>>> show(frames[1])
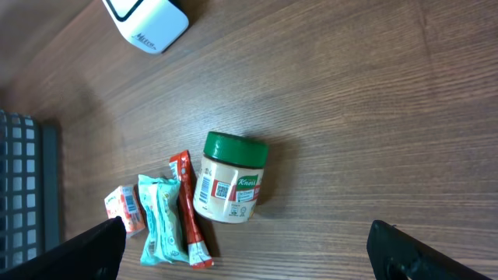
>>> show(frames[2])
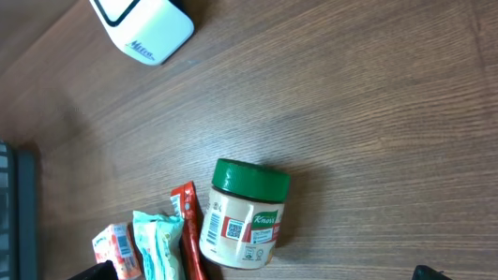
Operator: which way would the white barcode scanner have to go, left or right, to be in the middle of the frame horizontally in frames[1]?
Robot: right
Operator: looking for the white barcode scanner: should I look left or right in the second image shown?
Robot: left
